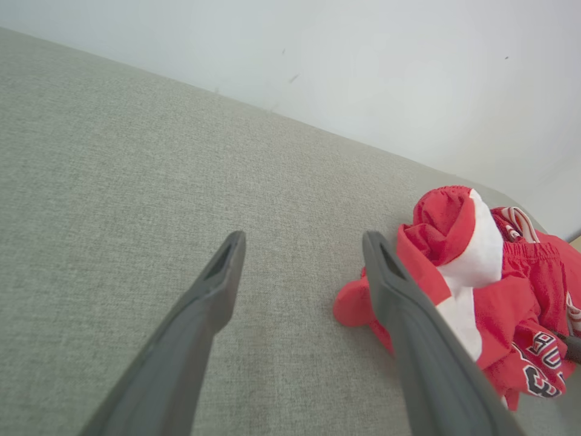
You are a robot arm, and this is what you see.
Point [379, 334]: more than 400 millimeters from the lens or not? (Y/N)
N

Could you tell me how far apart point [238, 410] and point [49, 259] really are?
115 millimeters

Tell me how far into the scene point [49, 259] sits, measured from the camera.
142 millimeters

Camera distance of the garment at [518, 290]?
195 millimeters

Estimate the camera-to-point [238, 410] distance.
136 millimeters

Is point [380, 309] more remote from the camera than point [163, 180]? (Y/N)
N

